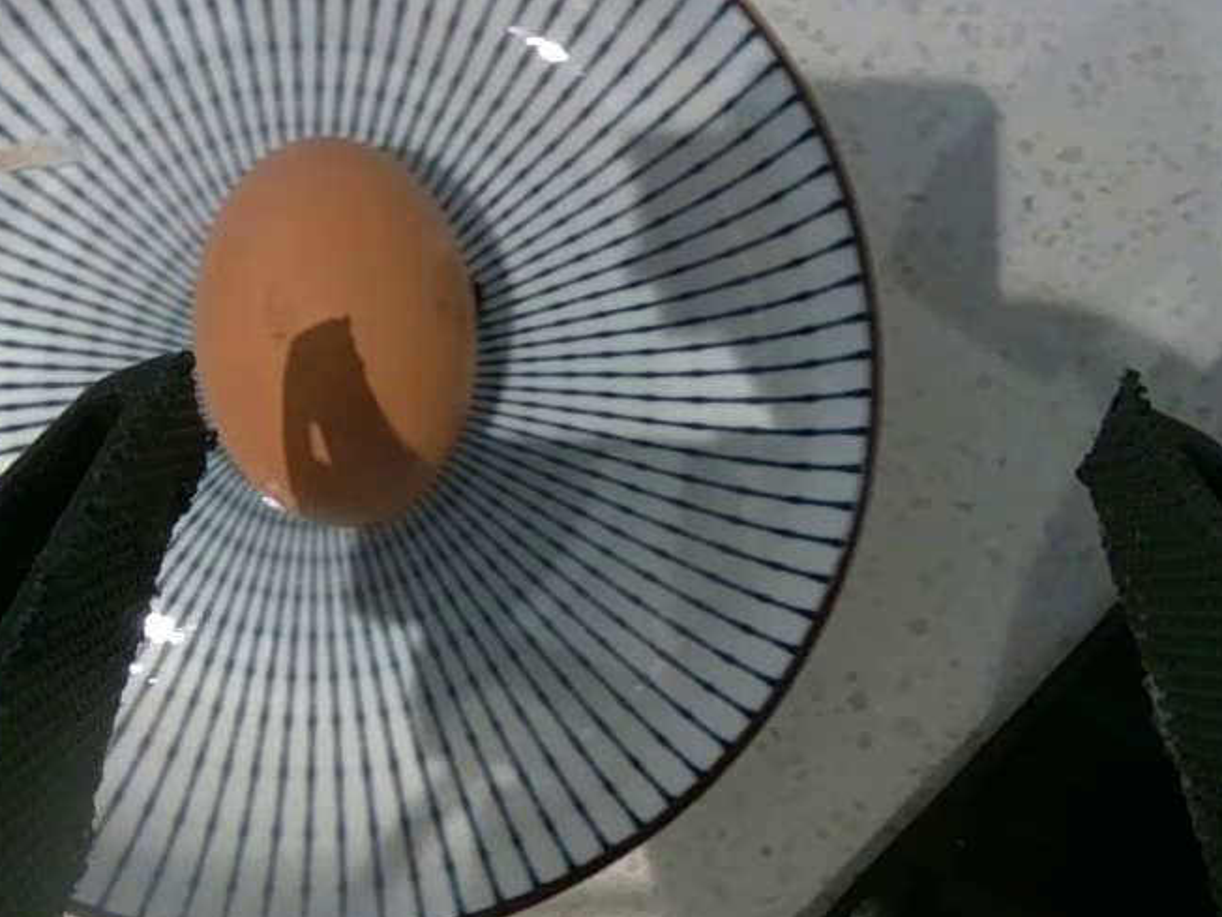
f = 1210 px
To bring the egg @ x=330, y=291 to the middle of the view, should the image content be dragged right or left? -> Right
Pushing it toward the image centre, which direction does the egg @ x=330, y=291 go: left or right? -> Right
